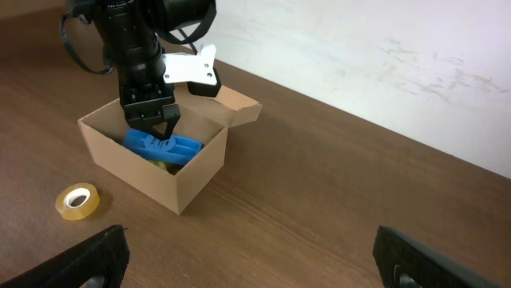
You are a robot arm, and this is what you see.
Prompt: To reach the yellow tape roll from the image centre, should the gripper move towards or away from the image's right edge?
Response: Away from

Prompt: Suppose the yellow tape roll gets bumped rightward in the photo. Does that move it toward the centre?
Response: Yes

